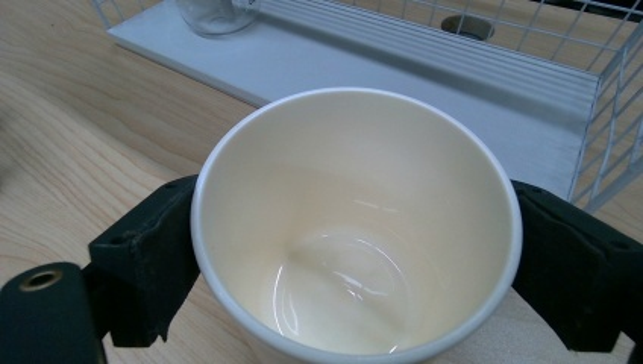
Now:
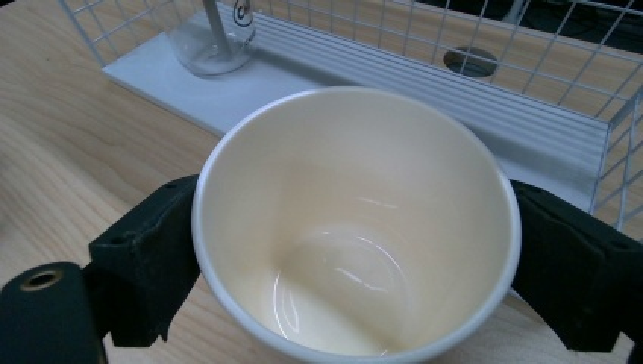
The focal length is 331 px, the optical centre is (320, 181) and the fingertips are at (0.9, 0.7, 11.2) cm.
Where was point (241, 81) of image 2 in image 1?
[245, 41]
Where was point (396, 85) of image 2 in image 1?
[396, 43]
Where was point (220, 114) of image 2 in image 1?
[224, 70]
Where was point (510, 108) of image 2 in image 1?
[506, 63]
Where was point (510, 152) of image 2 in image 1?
[505, 100]
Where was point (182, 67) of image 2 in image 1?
[187, 27]
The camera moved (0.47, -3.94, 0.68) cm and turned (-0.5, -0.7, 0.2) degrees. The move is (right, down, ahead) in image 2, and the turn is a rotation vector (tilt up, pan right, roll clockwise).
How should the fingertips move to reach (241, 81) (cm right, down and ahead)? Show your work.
Same point in image 1: (245, 41)
Lens distortion: small
With the camera's turn undone = (245, 41) rotated by (0.5, 0.7, -0.2) degrees = (248, 38)
Shift in y = 38 − 81 = -43 px
Pixels from centre = 38 − 181 = -143 px
Depth = (focal length × move down − pixels from centre × move ahead) ÷ shift = (331 × (-3.94) − (-143) × 0.68) ÷ (-43) = (-1304.14 − (-97.24)) ÷ (-43) = -1206.9 ÷ (-43) = 28.1 cm
Right of the camera = (x − centre x) × depth ÷ focal length = (241 − 320) × 28.1 ÷ 331 = -6.7 cm
Down from the camera = (y − centre y) × depth ÷ focal length = (81 − 181) × 28.1 ÷ 331 = -8.5 cm
From the fingertips = (right, down, depth) − fingertips = (-6.7, -8.5, 28.1) − (0.9, 0.7, 11.2) = (-7.6, -9.2, 16.9) cm
Between the fingers? no
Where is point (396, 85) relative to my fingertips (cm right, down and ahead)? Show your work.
Same point in image 1: (396, 43)
Lens distortion: small
With the camera's turn undone = (396, 43) rotated by (0.5, 0.7, -0.2) degrees = (400, 39)
Shift in y = 39 − 85 = -46 px
Pixels from centre = 39 − 181 = -142 px
Depth = (focal length × move down − pixels from centre × move ahead) ÷ shift = (331 × (-3.94) − (-142) × 0.68) ÷ (-46) = (-1304.14 − (-96.56)) ÷ (-46) = -1207.58 ÷ (-46) = 26.3 cm
Right of the camera = (x − centre x) × depth ÷ focal length = (396 − 320) × 26.3 ÷ 331 = 6.0 cm
Down from the camera = (y − centre y) × depth ÷ focal length = (85 − 181) × 26.3 ÷ 331 = -7.6 cm
From the fingertips = (right, down, depth) − fingertips = (6.0, -7.6, 26.3) − (0.9, 0.7, 11.2) = (5.1, -8.3, 15.1) cm
Between the fingers? no
